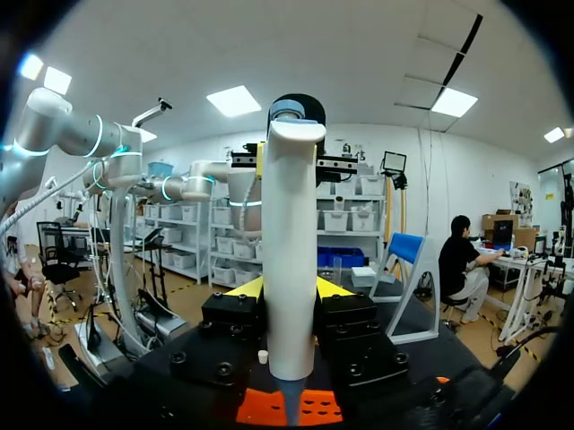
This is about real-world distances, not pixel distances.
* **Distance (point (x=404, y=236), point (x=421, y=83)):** 215 centimetres
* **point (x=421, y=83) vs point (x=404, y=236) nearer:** Point (x=404, y=236)
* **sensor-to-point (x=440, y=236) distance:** 222 centimetres
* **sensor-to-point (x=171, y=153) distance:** 363 centimetres
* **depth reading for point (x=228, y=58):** 141 centimetres
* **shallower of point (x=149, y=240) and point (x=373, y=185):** Point (x=149, y=240)
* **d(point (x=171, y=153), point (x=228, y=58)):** 308 centimetres
